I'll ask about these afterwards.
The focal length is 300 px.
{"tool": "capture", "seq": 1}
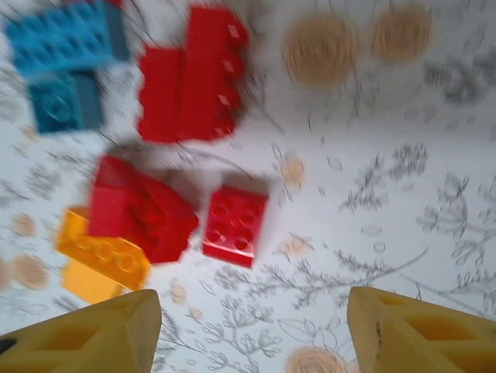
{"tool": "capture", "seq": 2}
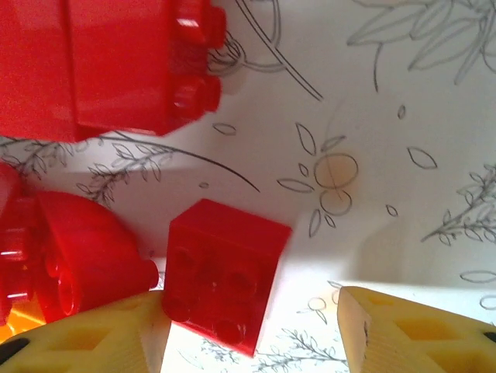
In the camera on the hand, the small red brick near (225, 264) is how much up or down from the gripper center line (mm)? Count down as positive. -17
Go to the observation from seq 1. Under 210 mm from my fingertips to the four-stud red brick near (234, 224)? Yep.
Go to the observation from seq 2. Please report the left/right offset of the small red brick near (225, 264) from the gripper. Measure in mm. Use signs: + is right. -8
